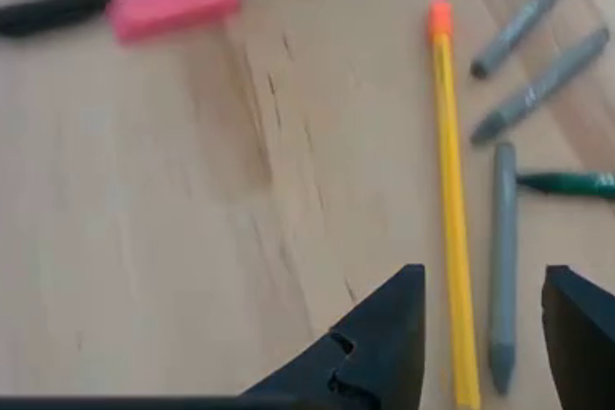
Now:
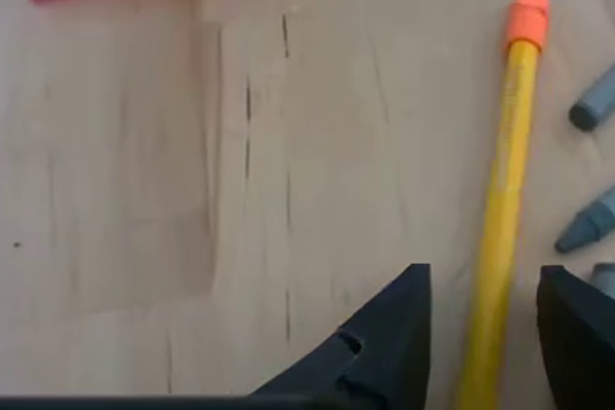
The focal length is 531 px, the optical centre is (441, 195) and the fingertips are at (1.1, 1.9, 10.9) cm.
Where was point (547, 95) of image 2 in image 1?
[456, 61]
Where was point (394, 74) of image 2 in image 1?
[360, 60]
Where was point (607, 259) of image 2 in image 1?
[500, 141]
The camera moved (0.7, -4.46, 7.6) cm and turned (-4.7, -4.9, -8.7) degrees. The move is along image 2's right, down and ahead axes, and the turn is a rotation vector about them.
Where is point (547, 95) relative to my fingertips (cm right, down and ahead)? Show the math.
Match in image 1: (456, 61)
Lens distortion: small
Corrected for the turn = (456, 61) rotated by (4.7, 4.9, 8.7) degrees = (527, 20)
Disparity in y = 20 - 95 = -75 px
Pixels from centre = 20 - 195 = -175 px
Depth = (focal length × move down - pixels from centre × move ahead) / disparity = (531 × (-4.46) - (-175) × 7.6) / (-75) = (-2368.26 - (-1330)) / (-75) = -1038.26 / (-75) = 13.8 cm
Right of the camera = (x - centre x) × depth / focal length = (547 - 441) × 13.8 / 531 = 2.8 cm
Down from the camera = (y - centre y) × depth / focal length = (95 - 195) × 13.8 / 531 = -2.6 cm
From the fingertips = (right, down, depth) - fingertips = (2.8, -2.6, 13.8) - (1.1, 1.9, 10.9) = (1.7, -4.5, 2.9) cm
Would the fingertips close on that exact spot? no
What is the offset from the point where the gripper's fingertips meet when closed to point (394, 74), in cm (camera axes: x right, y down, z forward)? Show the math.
Match in image 1: (360, 60)
Lens distortion: small
Corrected for the turn = (360, 60) rotated by (4.7, 4.9, 8.7) degrees = (429, 6)
Disparity in y = 6 - 74 = -68 px
Pixels from centre = 6 - 195 = -189 px
Depth = (focal length × move down - pixels from centre × move ahead) / disparity = (531 × (-4.46) - (-189) × 7.6) / (-68) = (-2368.26 - (-1436.4)) / (-68) = -931.86 / (-68) = 13.7 cm
Right of the camera = (x - centre x) × depth / focal length = (394 - 441) × 13.7 / 531 = -1.2 cm
Down from the camera = (y - centre y) × depth / focal length = (74 - 195) × 13.7 / 531 = -3.1 cm
From the fingertips = (right, down, depth) - fingertips = (-1.2, -3.1, 13.7) - (1.1, 1.9, 10.9) = (-2.3, -5.0, 2.8) cm
Would the fingertips close on that exact spot? no
